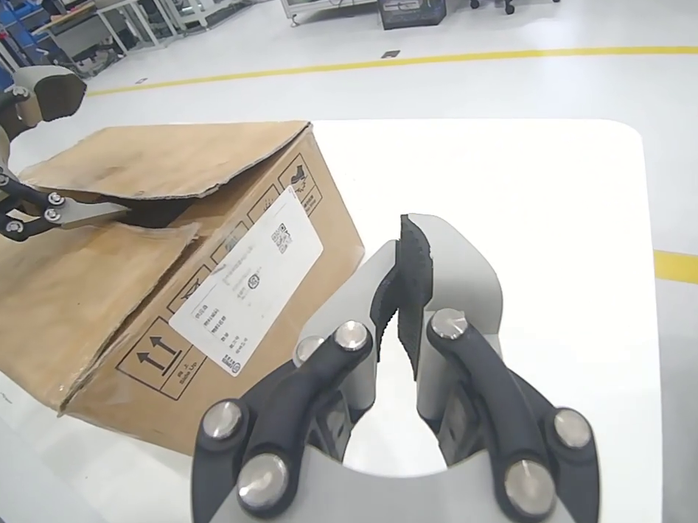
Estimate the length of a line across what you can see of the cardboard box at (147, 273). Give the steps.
Actual span: about 22.8 cm
Endpoints: (35, 396), (287, 122)
Apparent span = sqrt((287 - 35)^2 + (396 - 122)^2) = 372 px
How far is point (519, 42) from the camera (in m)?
2.090
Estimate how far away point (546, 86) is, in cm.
170.5
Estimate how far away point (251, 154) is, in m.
0.257
